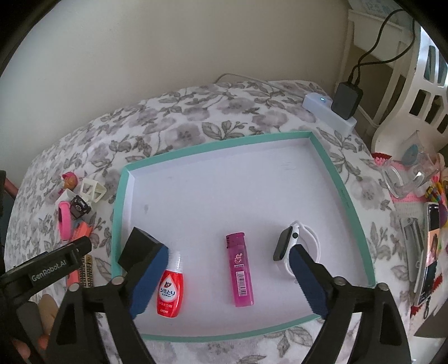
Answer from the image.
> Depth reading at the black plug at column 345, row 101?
21.4 cm
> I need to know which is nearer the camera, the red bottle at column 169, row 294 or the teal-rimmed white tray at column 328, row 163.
The red bottle
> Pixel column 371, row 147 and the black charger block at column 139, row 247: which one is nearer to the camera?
The black charger block at column 139, row 247
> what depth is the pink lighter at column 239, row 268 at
16.5 cm
